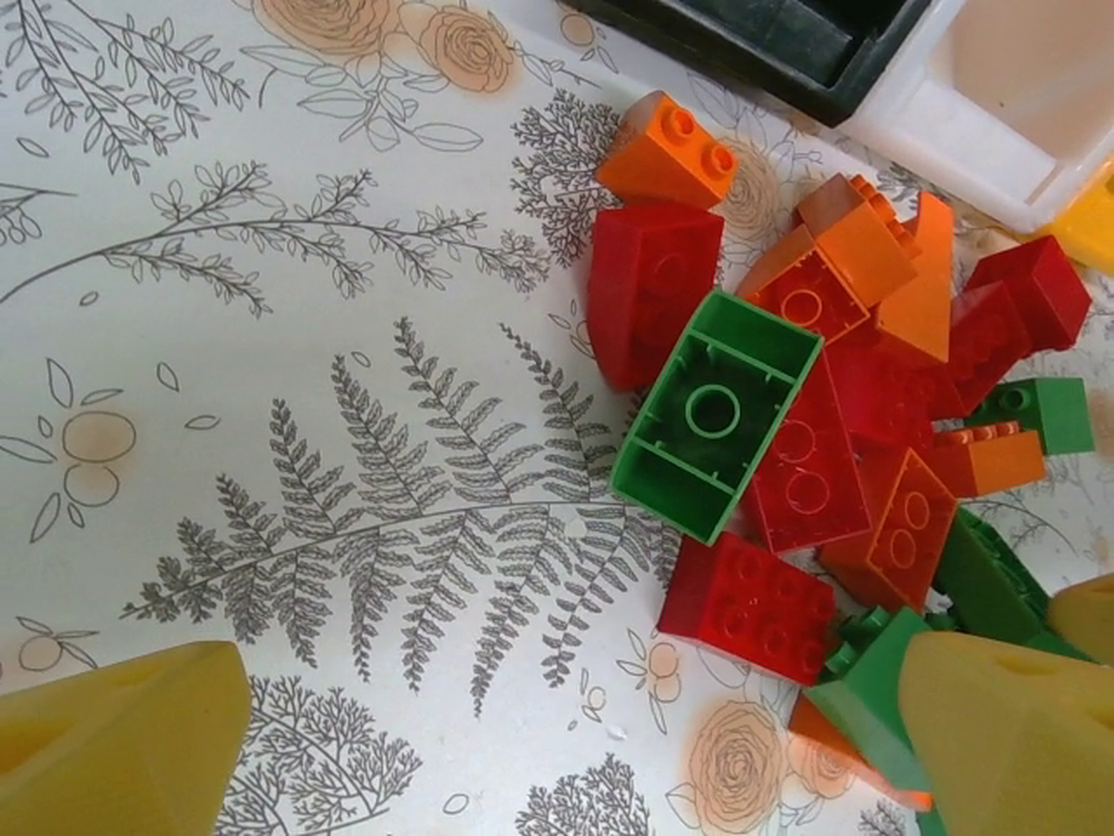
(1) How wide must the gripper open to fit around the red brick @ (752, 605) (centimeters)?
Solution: It measures about 3 centimeters.
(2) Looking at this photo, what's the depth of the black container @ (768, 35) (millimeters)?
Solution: The depth is 211 millimeters.
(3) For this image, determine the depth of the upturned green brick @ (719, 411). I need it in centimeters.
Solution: 17 centimeters or so.
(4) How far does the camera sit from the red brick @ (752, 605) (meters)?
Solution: About 0.19 meters.
